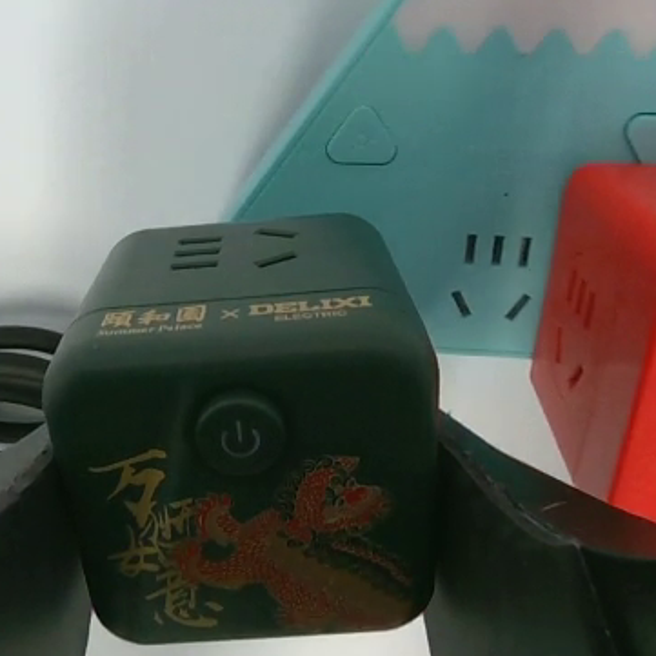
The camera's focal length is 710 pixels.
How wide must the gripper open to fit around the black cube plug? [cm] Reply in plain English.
My estimate is 5.6 cm.
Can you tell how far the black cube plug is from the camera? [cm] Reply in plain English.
10.0 cm from the camera.
